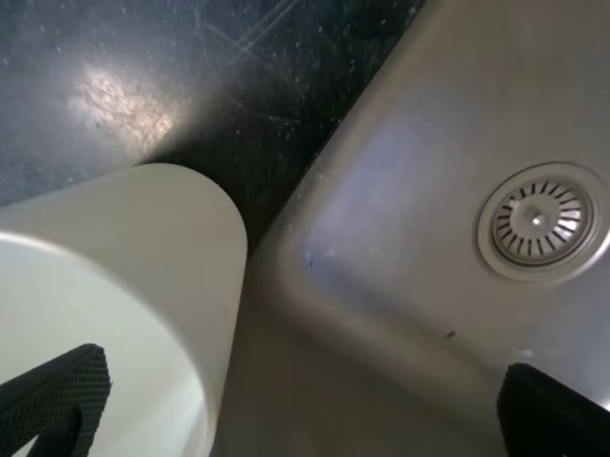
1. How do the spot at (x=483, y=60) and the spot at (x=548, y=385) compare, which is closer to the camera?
That's the spot at (x=548, y=385).
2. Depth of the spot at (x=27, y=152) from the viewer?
The depth is 15.5cm.
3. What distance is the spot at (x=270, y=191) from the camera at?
Looks like 15.9cm.
